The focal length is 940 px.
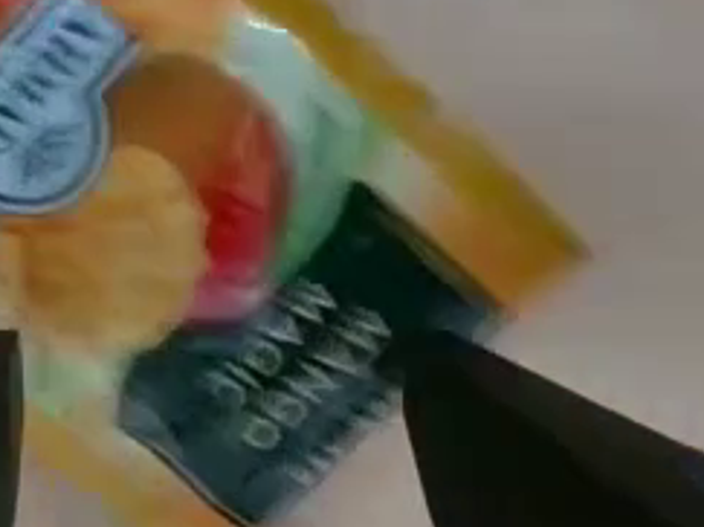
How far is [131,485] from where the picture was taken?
0.12m

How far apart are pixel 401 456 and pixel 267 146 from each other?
45mm

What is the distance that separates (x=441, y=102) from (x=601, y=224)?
0.02m

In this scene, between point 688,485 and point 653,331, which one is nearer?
point 688,485

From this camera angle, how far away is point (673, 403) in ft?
0.42

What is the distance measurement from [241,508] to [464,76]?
0.06 metres

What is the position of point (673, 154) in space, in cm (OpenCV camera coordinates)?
(3.6, -1.3, 11.8)

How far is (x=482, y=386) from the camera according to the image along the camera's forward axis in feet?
0.31

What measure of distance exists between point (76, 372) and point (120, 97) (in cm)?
3.4

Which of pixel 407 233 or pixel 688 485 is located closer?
pixel 688 485

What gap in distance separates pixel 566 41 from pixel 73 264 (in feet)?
0.20

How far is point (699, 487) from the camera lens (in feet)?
0.26

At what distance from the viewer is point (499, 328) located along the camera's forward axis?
11.8 centimetres

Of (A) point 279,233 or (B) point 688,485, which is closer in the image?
(B) point 688,485

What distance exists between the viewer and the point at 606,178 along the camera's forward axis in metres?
0.12

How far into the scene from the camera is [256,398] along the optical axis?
0.12 metres

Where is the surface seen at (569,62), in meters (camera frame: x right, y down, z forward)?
(0.024, -0.023, 0.113)

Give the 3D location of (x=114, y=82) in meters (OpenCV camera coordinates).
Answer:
(-0.026, -0.020, 0.101)

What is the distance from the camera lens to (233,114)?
0.10m

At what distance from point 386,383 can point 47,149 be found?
0.160 ft

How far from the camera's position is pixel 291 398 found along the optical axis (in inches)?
4.55
